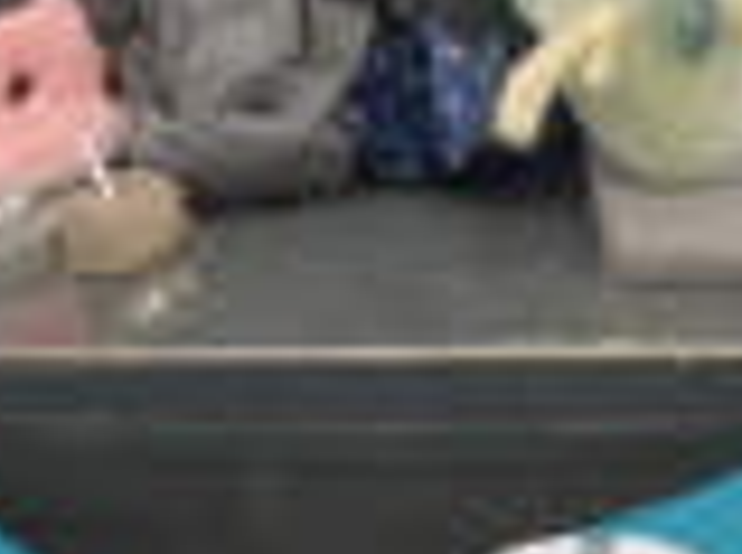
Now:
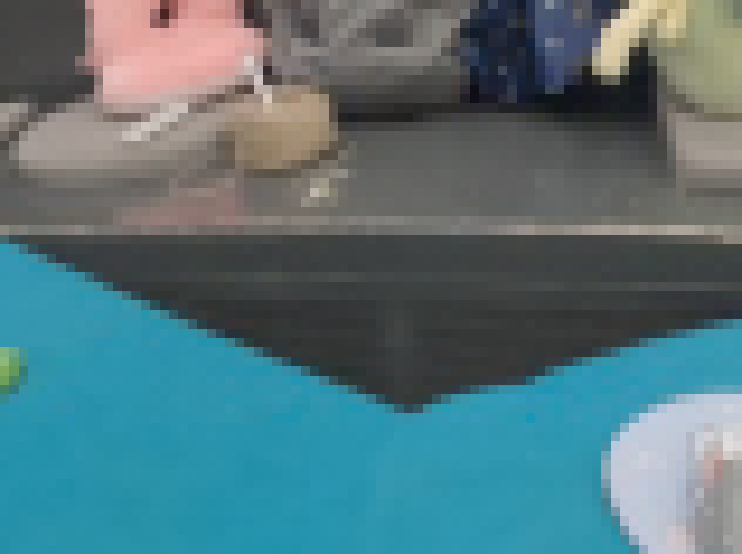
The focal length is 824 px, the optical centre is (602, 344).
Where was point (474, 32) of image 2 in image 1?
[360, 96]
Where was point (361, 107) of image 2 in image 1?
[225, 193]
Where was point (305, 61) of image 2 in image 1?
[158, 138]
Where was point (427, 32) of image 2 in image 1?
[301, 98]
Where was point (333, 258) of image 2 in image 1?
[158, 398]
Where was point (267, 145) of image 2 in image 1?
[102, 246]
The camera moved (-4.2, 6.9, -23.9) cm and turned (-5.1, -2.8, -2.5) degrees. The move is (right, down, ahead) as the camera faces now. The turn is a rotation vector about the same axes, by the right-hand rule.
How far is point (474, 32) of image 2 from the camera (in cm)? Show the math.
Same point in image 1: (360, 96)
Lens distortion: too large to triangulate
Depth ≈ 117.3 cm
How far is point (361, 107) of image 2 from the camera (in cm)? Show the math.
Same point in image 1: (225, 193)
Lens distortion: too large to triangulate
Depth ≈ 115.5 cm
